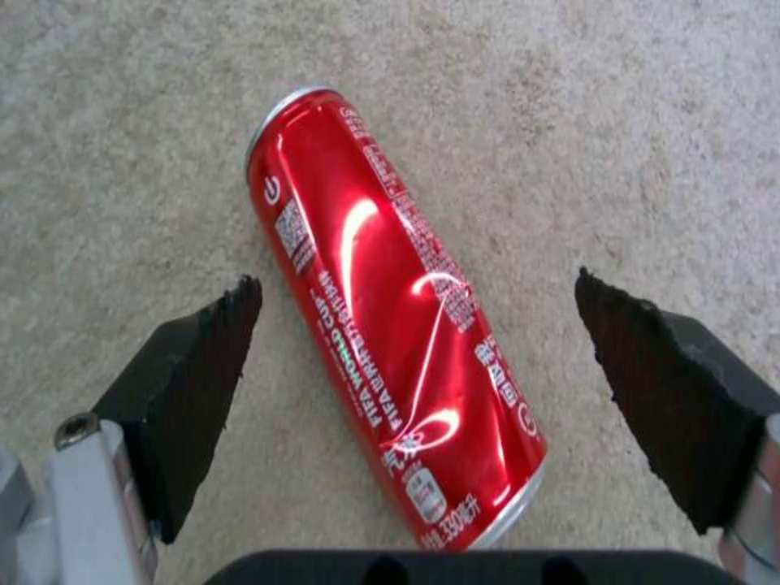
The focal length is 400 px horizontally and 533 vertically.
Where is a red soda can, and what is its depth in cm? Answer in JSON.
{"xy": [453, 441], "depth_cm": 13.6}
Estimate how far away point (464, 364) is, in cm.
14.3
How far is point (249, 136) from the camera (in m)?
0.21
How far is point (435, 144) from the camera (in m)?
0.23
